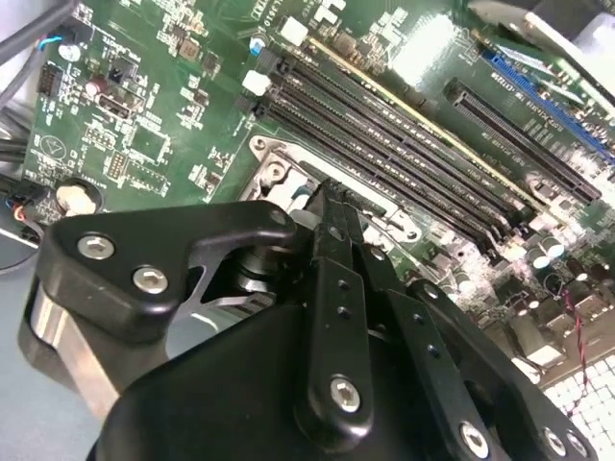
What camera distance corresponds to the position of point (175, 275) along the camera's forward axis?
0.07m

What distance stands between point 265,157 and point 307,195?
0.087 ft

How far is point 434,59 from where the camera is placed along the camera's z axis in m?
0.15

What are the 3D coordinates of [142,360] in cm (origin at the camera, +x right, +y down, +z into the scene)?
(-2.9, 2.3, 6.7)

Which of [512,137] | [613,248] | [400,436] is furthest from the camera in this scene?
[613,248]

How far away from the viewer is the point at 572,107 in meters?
0.12

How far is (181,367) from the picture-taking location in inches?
2.42

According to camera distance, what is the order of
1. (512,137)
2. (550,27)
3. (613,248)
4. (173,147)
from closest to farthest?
(550,27) → (512,137) → (173,147) → (613,248)

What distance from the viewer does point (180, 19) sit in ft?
0.49

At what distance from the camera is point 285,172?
182 millimetres

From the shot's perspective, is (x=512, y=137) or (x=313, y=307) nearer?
(x=313, y=307)

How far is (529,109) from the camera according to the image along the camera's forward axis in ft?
0.54

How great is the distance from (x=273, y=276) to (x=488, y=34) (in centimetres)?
10.8

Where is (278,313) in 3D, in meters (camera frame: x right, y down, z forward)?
(-0.006, 0.018, 0.083)

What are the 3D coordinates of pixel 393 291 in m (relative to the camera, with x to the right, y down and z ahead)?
(0.023, 0.017, 0.101)

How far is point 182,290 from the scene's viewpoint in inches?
2.85

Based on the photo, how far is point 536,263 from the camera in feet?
0.67

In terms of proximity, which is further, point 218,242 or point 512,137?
point 512,137

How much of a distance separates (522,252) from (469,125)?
0.07m

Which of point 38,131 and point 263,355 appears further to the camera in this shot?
point 38,131

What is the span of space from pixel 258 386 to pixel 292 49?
5.15 inches

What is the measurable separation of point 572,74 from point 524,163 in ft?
0.32

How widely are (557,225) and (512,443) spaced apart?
0.509 feet
